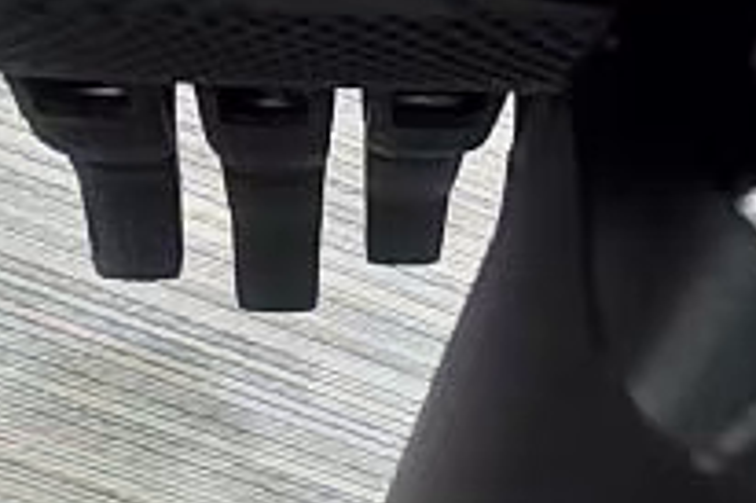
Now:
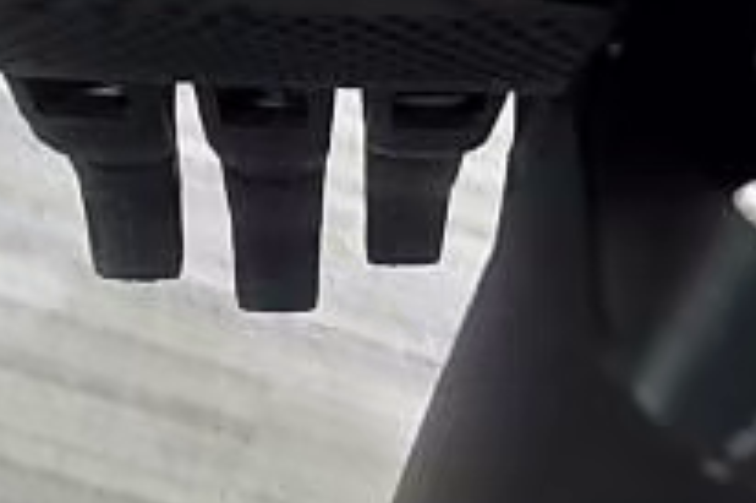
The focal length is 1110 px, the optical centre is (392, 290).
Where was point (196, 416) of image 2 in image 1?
out of view
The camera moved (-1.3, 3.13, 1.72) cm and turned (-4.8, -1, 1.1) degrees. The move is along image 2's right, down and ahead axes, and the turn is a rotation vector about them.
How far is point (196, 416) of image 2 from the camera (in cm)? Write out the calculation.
In image 1: out of view, so can't triangulate
Depth by eye ~ 56.7 cm
